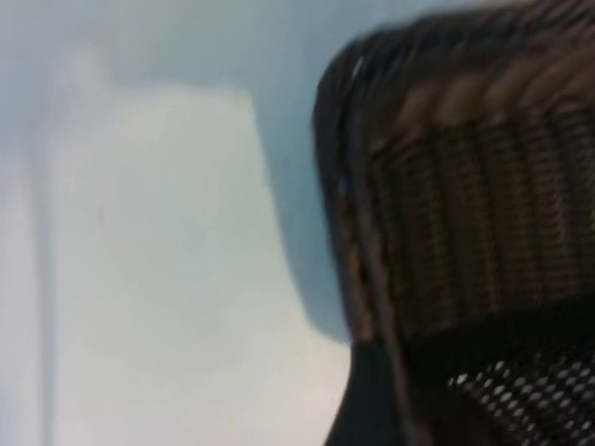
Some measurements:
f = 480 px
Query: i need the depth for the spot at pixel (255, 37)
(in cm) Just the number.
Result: 27.9
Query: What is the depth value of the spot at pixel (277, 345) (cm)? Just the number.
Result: 29.2
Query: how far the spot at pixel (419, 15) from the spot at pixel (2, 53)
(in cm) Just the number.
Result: 23.4
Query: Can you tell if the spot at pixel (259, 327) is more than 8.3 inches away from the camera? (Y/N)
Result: Y.
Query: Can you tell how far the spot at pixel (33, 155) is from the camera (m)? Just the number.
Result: 0.262
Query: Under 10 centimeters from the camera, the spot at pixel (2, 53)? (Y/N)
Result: N.
